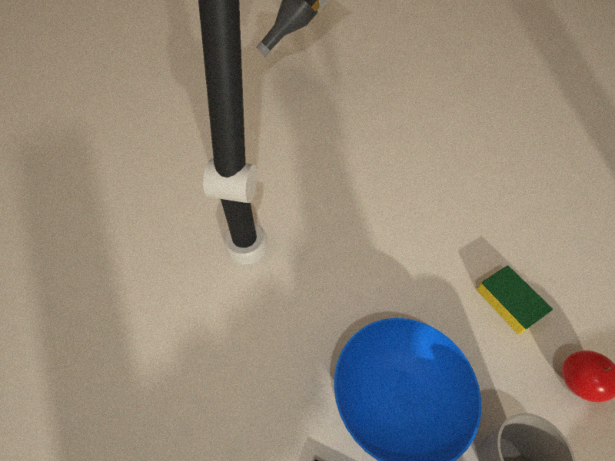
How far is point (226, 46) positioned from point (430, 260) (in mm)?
486

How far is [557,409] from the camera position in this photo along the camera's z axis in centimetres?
55.8

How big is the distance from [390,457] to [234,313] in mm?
308

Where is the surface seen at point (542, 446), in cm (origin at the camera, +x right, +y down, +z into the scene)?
(29.3, 27.0, 48.3)

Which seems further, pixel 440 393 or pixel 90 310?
pixel 90 310

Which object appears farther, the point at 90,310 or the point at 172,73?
the point at 172,73

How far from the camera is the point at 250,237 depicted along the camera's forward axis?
653 millimetres

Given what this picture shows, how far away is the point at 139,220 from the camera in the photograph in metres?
0.744

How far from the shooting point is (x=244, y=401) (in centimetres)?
56.2

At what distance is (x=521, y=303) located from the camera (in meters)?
0.616

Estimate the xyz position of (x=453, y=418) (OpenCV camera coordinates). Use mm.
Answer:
(199, 257, 528)

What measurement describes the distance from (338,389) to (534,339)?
1.096ft

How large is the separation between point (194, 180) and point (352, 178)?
32.8cm

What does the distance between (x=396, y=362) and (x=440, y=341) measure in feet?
0.248

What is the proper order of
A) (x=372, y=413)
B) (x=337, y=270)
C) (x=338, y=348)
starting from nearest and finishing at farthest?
(x=372, y=413) → (x=338, y=348) → (x=337, y=270)

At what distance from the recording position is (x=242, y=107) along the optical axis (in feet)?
1.608

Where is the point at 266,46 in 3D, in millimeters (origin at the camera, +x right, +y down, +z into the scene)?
(-94, -421, 884)

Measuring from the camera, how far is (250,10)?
1203 millimetres

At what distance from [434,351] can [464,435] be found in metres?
0.114

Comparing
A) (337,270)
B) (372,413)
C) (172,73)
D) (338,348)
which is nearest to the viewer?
(372,413)

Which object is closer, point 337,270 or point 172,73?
point 337,270

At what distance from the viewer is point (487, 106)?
0.944 meters

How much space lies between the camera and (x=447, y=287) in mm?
666
